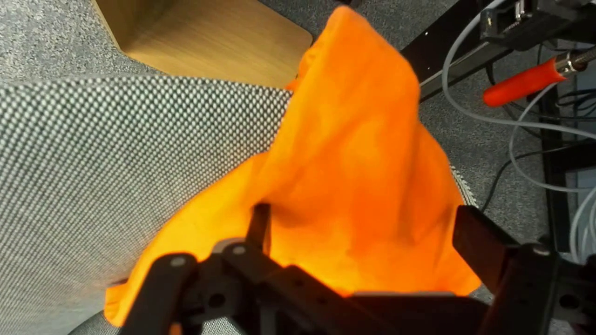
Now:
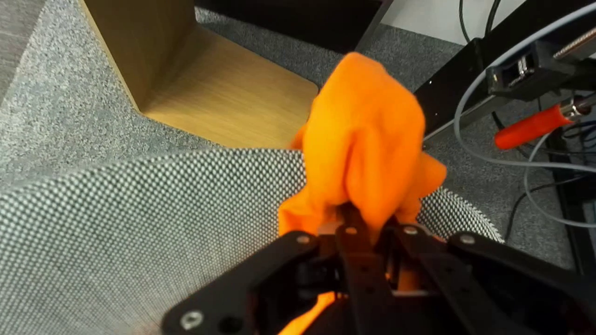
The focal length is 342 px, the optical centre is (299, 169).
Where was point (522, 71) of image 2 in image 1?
[519, 15]
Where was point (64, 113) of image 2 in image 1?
[39, 46]
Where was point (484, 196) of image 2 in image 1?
[471, 160]
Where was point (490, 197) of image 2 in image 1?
[477, 162]
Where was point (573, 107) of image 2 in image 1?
[569, 62]
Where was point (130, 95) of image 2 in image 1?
[110, 31]
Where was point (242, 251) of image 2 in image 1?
[195, 194]
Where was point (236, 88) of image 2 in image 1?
[225, 31]
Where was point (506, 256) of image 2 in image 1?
on the gripper
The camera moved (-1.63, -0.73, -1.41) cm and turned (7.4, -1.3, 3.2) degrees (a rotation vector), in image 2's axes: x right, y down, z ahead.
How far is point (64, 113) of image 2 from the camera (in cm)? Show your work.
Match in image 1: (39, 46)
Lens distortion: small
Without the rotation = (39, 46) rotated by (-7.4, 1.3, -3.2) degrees = (55, 109)
Parallax in x = 55 − 64 = -9 px, too small to triangulate
Estimated depth ≈ 101.0 cm
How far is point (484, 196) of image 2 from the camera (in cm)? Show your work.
Match in image 1: (471, 160)
Lens distortion: small
Without the rotation = (471, 160) rotated by (-7.4, 1.3, -3.2) degrees = (482, 194)
Parallax in x = 482 − 484 = -2 px, too small to triangulate
Estimated depth ≈ 125.2 cm
